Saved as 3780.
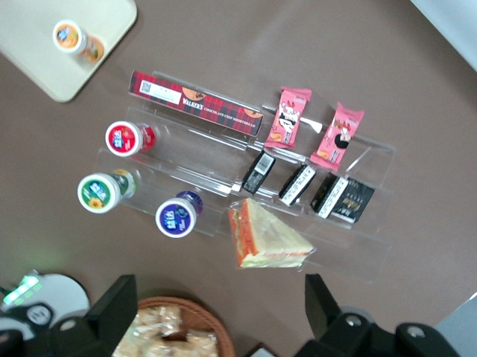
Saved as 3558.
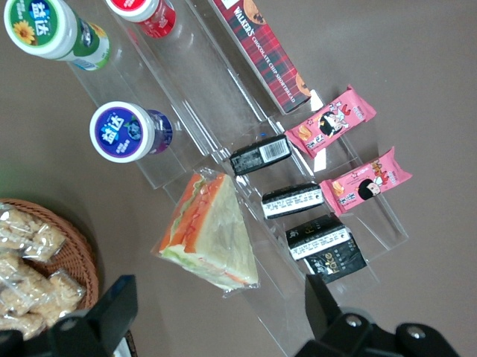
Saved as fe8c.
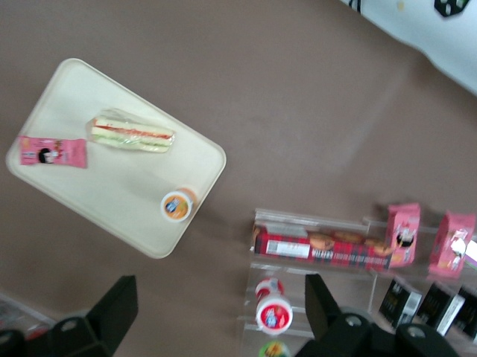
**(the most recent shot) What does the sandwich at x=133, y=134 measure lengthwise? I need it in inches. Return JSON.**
{"answer_in": 6.0}

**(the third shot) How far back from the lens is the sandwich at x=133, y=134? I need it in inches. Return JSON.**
{"answer_in": 21.3}

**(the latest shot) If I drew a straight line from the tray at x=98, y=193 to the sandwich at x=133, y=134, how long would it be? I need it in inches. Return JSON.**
{"answer_in": 6.1}

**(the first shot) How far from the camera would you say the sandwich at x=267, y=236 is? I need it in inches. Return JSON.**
{"answer_in": 16.2}

